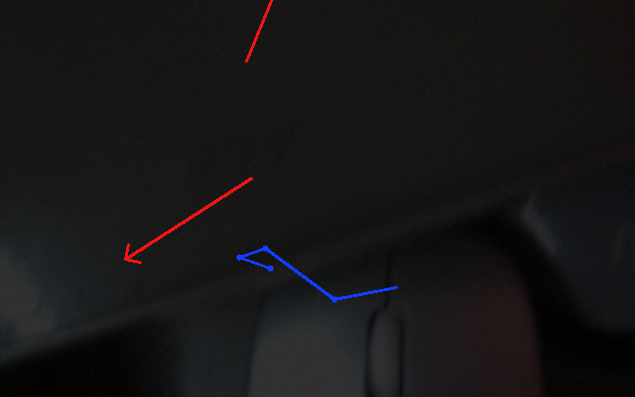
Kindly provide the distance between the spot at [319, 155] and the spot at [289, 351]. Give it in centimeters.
Approximately 4.2 centimetres.

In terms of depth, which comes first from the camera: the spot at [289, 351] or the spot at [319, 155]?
The spot at [319, 155].

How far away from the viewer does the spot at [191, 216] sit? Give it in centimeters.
Approximately 6.7 centimetres.

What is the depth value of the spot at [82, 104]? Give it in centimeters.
Approximately 7.1 centimetres.

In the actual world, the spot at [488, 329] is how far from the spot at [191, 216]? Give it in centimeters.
Approximately 5.8 centimetres.

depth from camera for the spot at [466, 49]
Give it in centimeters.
Approximately 6.4 centimetres.

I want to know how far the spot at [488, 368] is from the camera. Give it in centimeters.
Approximately 8.2 centimetres.

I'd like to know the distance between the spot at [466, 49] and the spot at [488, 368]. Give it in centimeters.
Approximately 5.6 centimetres.

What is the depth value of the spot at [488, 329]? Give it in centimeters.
Approximately 8.4 centimetres.

